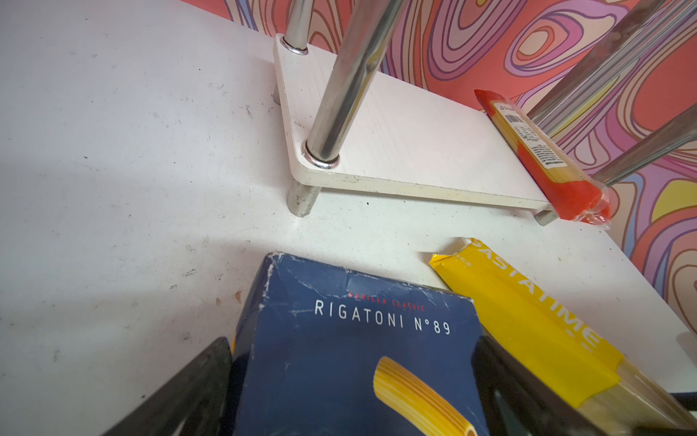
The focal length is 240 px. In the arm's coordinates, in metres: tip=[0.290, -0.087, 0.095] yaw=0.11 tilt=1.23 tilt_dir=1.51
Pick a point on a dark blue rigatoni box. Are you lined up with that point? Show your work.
Dark blue rigatoni box: at (354, 347)
Going straight down, the gripper lands at: (330, 365)
Error right in the image ≈ 0.012 m
Error up in the image ≈ 0.008 m
Image right, in the arm's axes = (cos(yaw), sin(yaw)) = (cos(0.11), sin(0.11)) = (0.994, 0.110)
Image up, in the arm's axes = (-sin(yaw), cos(yaw)) = (-0.110, 0.994)
Move = error right * image right + error up * image up = 0.012 * (0.994, 0.110) + 0.008 * (-0.110, 0.994) = (0.011, 0.009) m
Target = tip + move = (0.290, -0.087) + (0.011, 0.009) = (0.301, -0.078) m
Distance to move = sqrt(0.011^2 + 0.009^2) = 0.014 m
Lined up (within 0.02 m)? 0.014 < 0.02, so yes
